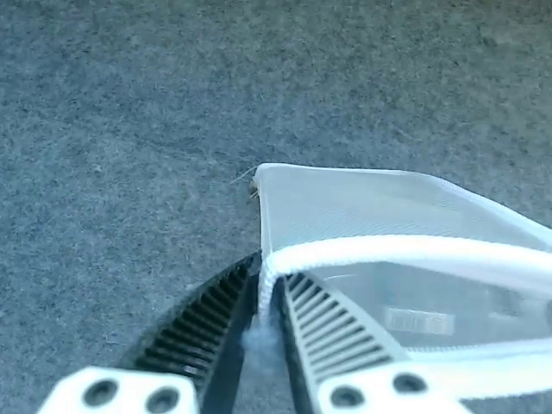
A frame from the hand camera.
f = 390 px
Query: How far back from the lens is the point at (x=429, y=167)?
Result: 30.9 cm
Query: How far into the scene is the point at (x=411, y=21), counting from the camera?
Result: 32.3 cm
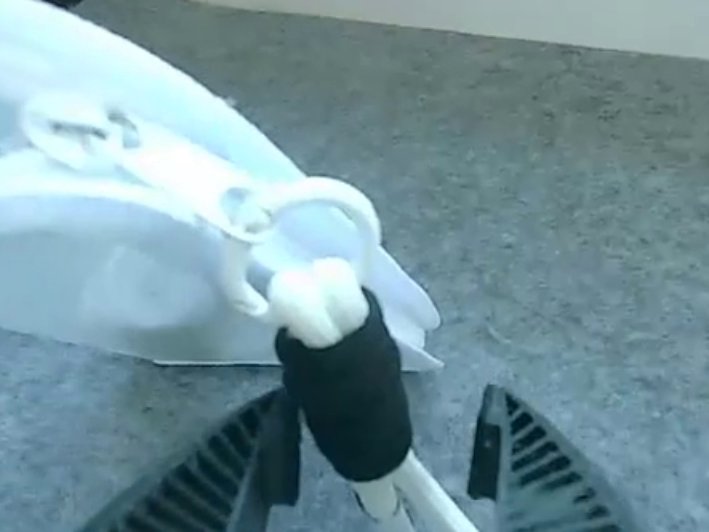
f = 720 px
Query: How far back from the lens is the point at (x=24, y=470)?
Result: 26.1 cm
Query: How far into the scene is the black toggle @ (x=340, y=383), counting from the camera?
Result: 11.5 cm
